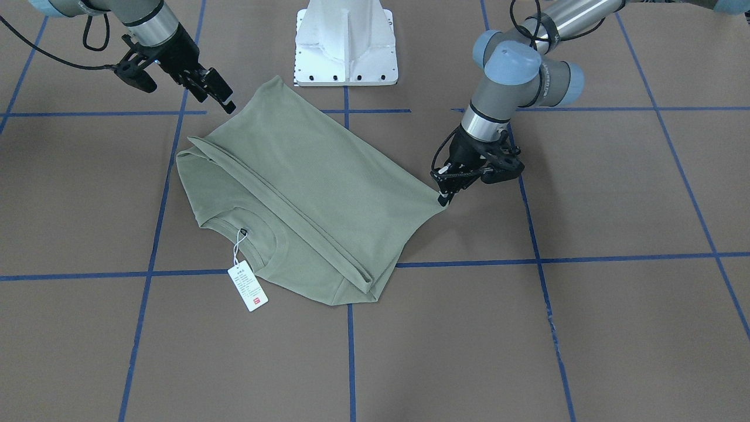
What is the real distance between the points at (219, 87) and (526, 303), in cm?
72.1
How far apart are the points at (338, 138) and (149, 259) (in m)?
0.477
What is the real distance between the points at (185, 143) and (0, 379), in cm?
55.4
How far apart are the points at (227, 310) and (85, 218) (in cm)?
37.3
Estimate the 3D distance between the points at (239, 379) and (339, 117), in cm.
61.5
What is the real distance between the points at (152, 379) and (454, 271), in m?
0.604
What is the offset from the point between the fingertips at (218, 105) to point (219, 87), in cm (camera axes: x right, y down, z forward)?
4.1, -0.8, -9.8
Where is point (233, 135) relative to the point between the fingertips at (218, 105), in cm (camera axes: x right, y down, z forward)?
-0.7, 3.9, 10.9
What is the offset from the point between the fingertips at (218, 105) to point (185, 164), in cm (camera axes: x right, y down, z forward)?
-10.2, 11.2, 7.3
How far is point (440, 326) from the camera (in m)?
0.788
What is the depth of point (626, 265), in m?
0.863
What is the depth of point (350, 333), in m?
0.778
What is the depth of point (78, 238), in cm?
83.7
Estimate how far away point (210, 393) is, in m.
0.724
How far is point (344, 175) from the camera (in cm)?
90.4
